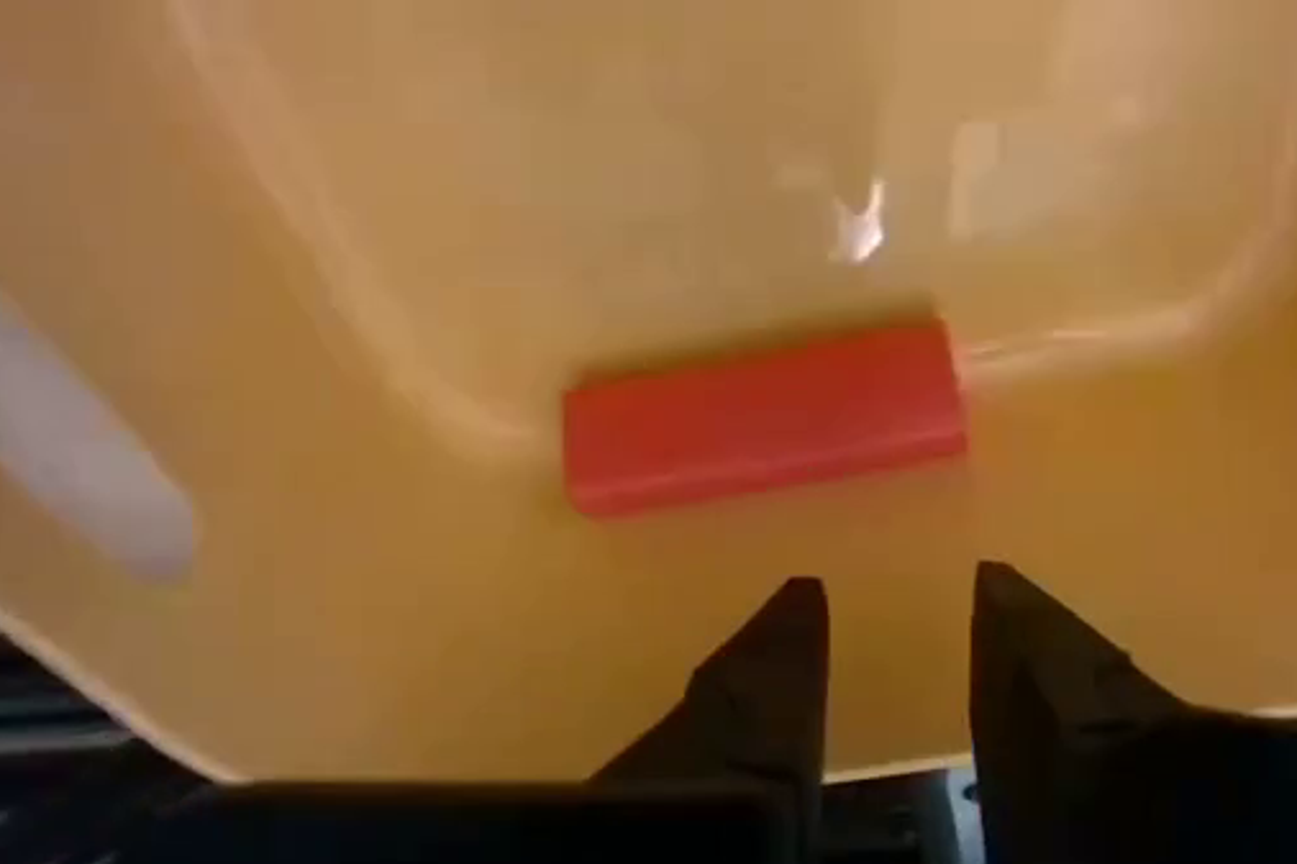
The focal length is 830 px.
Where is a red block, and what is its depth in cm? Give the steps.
Pixel: (765, 419)
Endpoints: (566, 458), (958, 381)
Size in pixels = √((958 - 566)² + (458 - 381)²) = 399 px
Real size ≈ 7.6 cm
Depth = focal length × real size / size in pixels = 830 × 7.6 / 399 = 15.8 cm
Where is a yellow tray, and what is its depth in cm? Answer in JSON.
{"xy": [1231, 514], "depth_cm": 14.8}
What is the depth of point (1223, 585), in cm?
13.9
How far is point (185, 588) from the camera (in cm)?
12.3
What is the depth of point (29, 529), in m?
0.102
